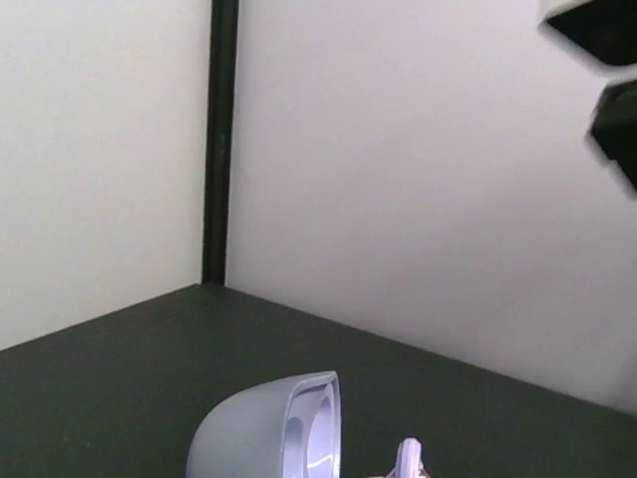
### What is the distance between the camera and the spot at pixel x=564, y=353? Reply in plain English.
The distance between the camera and the spot at pixel x=564, y=353 comes out to 73.3 cm.

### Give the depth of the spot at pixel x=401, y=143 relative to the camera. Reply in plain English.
From the lens, the spot at pixel x=401, y=143 is about 81.6 cm away.

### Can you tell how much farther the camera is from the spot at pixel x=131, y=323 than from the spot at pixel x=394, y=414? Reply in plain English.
Along the depth axis, the spot at pixel x=131, y=323 lies beyond the spot at pixel x=394, y=414 by 18.2 cm.

